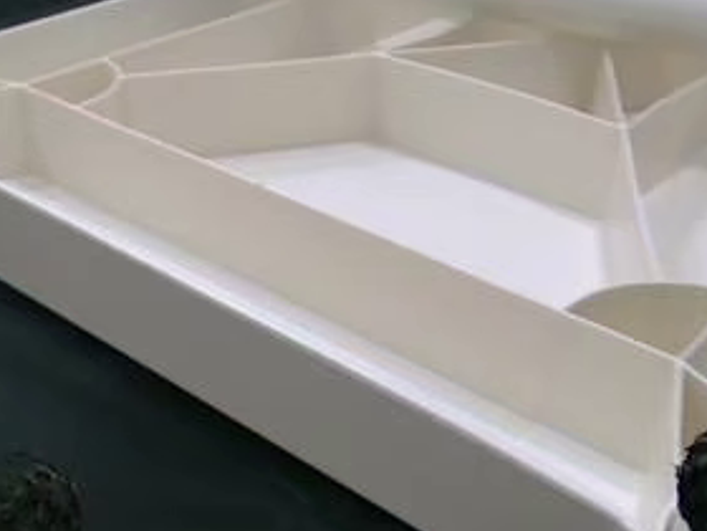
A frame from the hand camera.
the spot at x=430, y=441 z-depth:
21 centimeters
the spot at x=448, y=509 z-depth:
21 centimeters
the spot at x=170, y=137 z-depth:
37 centimeters
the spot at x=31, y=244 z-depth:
28 centimeters
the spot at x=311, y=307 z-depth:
29 centimeters
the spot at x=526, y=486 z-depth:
19 centimeters
